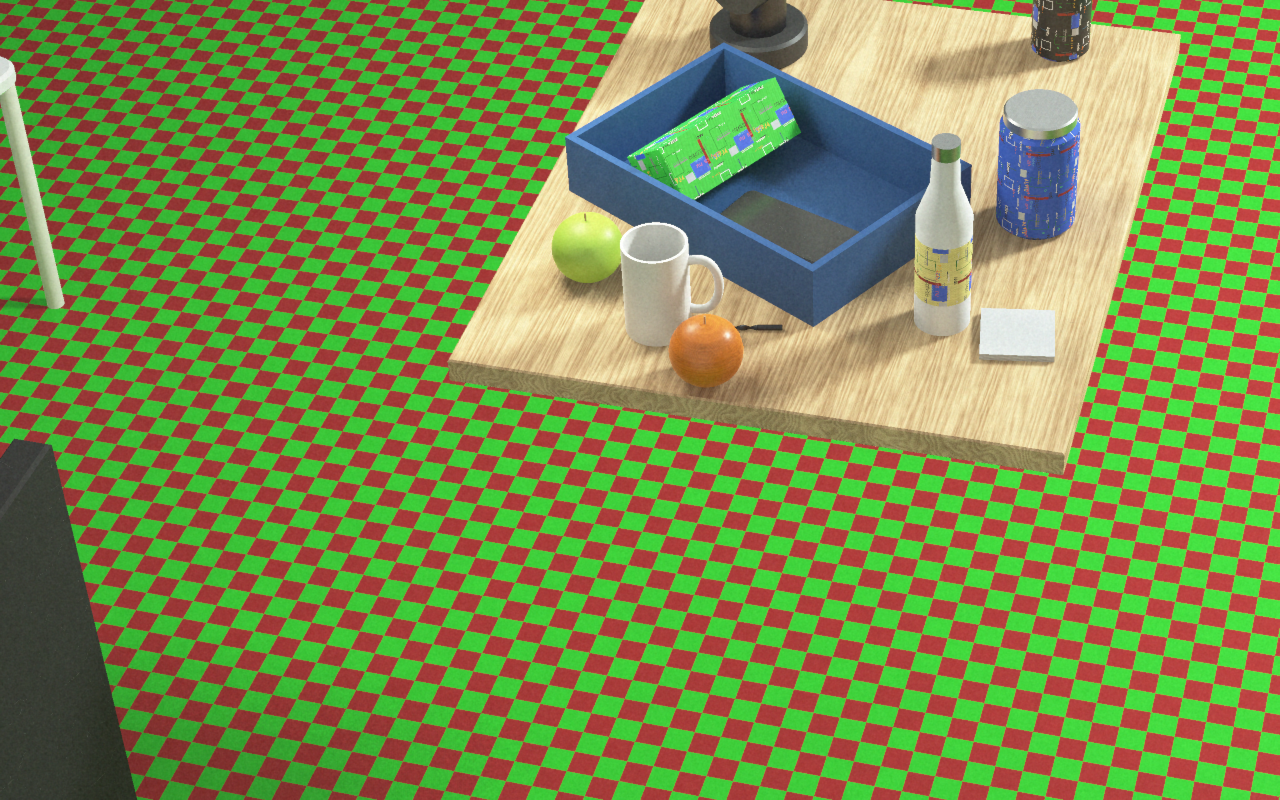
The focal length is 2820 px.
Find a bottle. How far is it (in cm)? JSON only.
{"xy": [943, 245], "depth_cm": 292.8}
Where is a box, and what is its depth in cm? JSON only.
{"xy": [719, 140], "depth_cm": 317.6}
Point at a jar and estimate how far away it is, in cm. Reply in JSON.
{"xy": [1038, 164], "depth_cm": 305.5}
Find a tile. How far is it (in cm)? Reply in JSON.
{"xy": [1017, 335], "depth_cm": 298.7}
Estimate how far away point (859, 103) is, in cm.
335.1
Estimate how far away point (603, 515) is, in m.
4.175
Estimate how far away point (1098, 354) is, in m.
4.407
